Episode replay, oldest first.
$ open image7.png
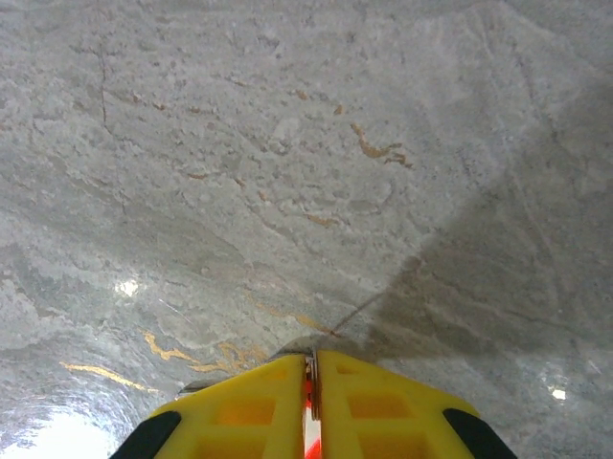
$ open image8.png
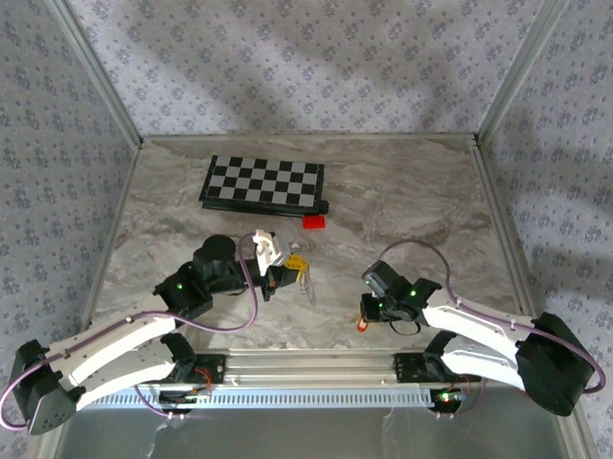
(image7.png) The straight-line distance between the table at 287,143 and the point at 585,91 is 0.061 metres.
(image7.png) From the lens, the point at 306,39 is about 0.084 metres away.
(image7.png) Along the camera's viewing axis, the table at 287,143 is 0.090 metres out.
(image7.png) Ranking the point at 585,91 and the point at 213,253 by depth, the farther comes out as the point at 213,253.
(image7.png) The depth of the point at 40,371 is 0.135 metres.
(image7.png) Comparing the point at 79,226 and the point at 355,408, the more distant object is the point at 79,226.
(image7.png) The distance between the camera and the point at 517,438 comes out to 0.088 metres.
